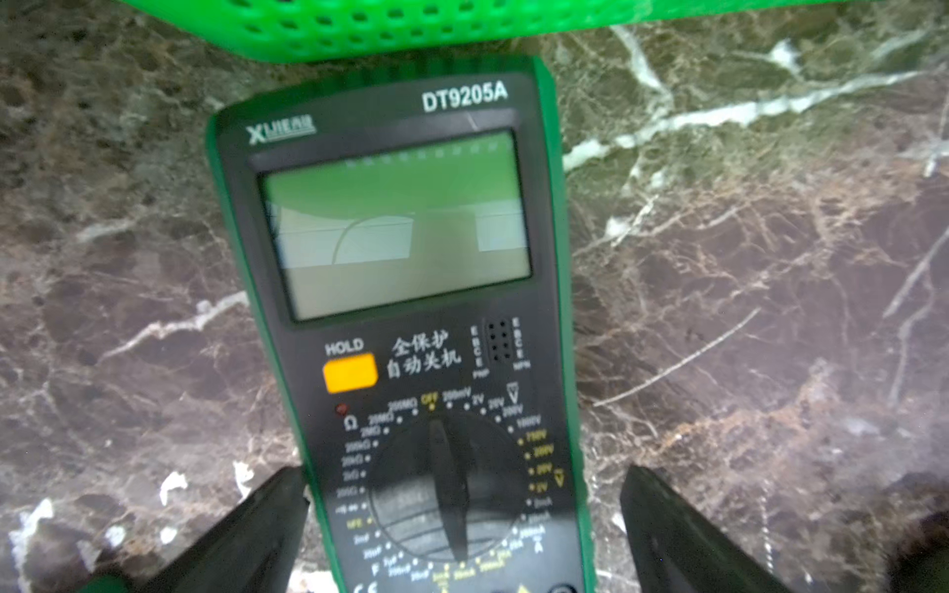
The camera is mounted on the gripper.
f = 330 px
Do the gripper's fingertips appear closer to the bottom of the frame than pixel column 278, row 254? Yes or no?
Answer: yes
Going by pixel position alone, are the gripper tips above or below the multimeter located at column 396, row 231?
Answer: below
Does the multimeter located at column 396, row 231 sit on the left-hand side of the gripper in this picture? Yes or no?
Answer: yes
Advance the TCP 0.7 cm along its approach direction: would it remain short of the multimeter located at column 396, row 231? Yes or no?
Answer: yes
